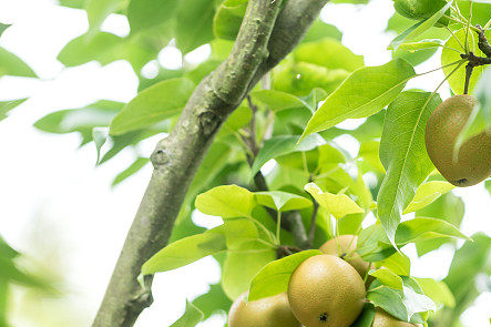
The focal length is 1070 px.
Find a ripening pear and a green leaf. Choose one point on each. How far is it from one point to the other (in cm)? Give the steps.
Ripening pear: at (471, 150), depth: about 87.9 cm
Green leaf: at (403, 154), depth: about 92.5 cm
Difference in the image plane: about 5.5 cm
Depth difference = 92.5 - 87.9 = 4.6 cm
Total distance = sqrt(difference in the image plane^2 + depth difference^2) = sqrt(5.5^2 + 4.6^2) = 7.2 cm
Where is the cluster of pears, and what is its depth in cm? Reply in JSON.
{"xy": [320, 313], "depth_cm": 95.2}
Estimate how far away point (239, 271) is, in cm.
114.2
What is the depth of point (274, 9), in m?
0.992
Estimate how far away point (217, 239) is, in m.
1.042
